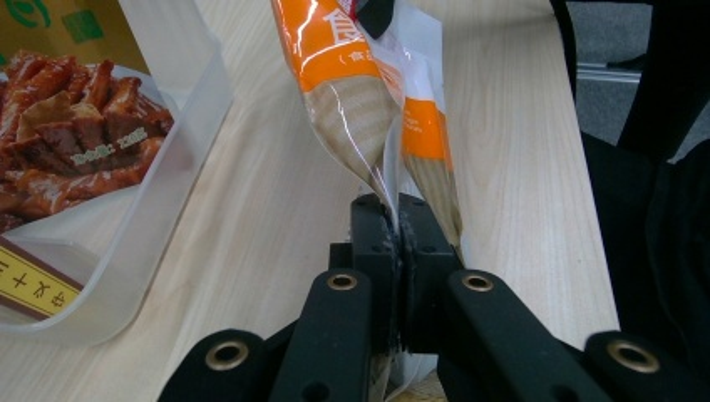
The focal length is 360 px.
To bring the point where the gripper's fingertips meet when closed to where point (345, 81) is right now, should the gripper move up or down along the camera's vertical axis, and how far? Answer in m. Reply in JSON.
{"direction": "up", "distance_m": 0.044}

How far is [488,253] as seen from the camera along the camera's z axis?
21.4cm

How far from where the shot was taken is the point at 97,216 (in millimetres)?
247

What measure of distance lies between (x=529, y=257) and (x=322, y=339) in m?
0.19

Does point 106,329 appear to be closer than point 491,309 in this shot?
No

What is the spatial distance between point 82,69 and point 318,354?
0.717ft

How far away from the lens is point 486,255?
0.699ft

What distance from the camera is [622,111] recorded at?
3.741 feet

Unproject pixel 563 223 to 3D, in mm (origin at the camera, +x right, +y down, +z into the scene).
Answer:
(128, 14, 222)

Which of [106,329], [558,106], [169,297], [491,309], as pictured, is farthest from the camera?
[558,106]

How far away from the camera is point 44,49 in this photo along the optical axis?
0.18 metres

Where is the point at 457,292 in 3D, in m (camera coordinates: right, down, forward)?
(0.020, 0.017, 0.070)

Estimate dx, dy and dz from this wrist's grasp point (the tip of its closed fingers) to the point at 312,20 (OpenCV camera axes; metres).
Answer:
(-0.023, -0.065, 0.002)

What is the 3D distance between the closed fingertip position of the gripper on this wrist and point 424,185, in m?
0.06

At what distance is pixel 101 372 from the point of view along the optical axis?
18.9 cm

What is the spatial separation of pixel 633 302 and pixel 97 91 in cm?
37.0

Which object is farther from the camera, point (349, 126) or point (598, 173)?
point (598, 173)

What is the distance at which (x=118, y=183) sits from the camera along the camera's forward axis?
24.4cm

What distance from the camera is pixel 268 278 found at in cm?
21.4

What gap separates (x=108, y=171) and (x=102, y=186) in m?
0.01

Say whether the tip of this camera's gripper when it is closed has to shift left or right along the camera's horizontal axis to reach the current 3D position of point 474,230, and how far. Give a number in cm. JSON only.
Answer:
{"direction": "right", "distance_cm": 6.4}

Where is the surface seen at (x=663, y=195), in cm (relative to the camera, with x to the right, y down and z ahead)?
(25.5, -0.5, 29.7)

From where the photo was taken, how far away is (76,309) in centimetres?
15.9

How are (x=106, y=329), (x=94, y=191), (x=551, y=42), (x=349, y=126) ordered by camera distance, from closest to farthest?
(x=349, y=126) < (x=106, y=329) < (x=94, y=191) < (x=551, y=42)

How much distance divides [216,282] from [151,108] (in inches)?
4.52

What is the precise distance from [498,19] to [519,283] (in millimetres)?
275

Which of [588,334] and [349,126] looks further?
[588,334]
